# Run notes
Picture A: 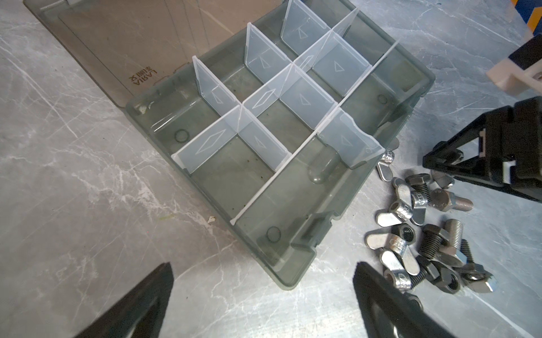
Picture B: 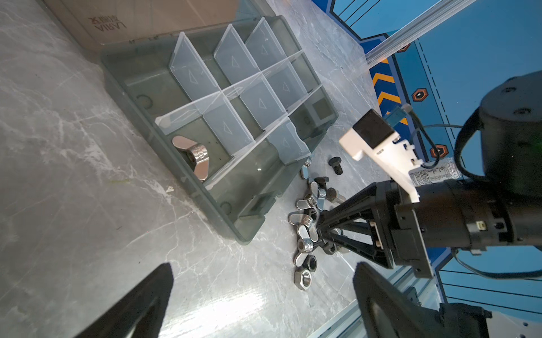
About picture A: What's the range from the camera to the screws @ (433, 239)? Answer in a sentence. The camera sees the screws @ (433, 239) at a depth of 21.3 cm.
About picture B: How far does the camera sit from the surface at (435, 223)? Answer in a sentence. From where the picture was taken, the surface at (435, 223) is about 17.1 cm away.
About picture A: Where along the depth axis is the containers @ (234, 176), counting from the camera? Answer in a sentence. The range from the camera to the containers @ (234, 176) is 20.6 cm.
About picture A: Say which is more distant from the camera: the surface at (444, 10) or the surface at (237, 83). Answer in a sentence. When the surface at (444, 10) and the surface at (237, 83) are compared by camera distance, the farther is the surface at (444, 10).
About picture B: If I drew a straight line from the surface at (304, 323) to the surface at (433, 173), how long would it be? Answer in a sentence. The real-world distance between the surface at (304, 323) and the surface at (433, 173) is approximately 50.2 cm.
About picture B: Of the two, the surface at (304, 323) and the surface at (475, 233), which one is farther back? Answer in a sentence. Of the surface at (304, 323) and the surface at (475, 233), the more distant from the viewpoint is the surface at (304, 323).
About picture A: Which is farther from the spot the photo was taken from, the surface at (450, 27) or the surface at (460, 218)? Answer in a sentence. Comparing the surface at (460, 218) and the surface at (450, 27), the more distant object is the surface at (450, 27).
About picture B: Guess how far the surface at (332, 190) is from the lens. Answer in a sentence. From where the picture was taken, the surface at (332, 190) is about 35.1 cm away.
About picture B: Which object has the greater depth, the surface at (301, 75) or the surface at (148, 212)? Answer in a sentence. Depth comparison of the surface at (301, 75) and the surface at (148, 212): the farther is the surface at (301, 75).
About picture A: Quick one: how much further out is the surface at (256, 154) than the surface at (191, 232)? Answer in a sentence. The depth of the surface at (256, 154) minus the depth of the surface at (191, 232) comes out to 3.0 cm.
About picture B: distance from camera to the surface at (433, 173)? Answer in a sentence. The z-distance from the camera to the surface at (433, 173) is 50.8 cm.
